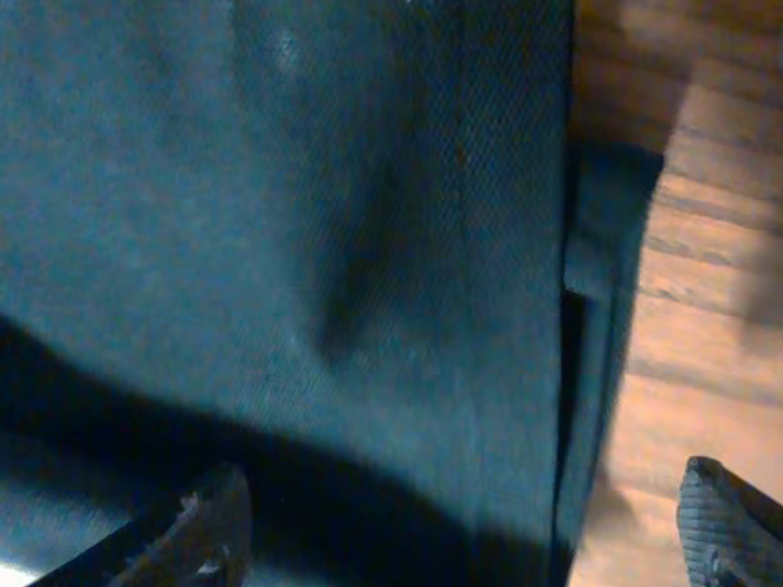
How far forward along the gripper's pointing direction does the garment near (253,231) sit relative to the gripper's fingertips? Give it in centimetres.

Estimated 3.4cm.

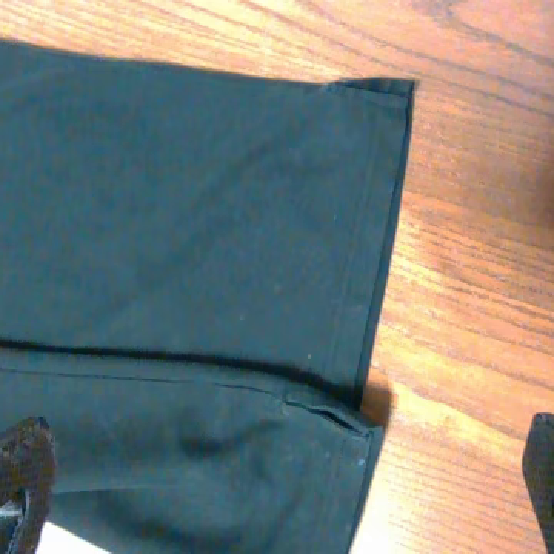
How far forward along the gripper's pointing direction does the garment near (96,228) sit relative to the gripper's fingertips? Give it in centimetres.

Estimated 22.8cm.

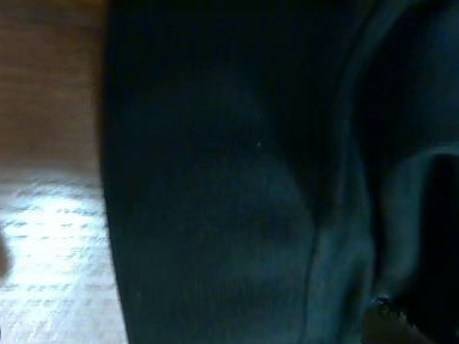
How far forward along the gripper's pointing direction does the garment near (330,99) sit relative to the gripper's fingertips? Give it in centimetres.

Estimated 2.8cm.

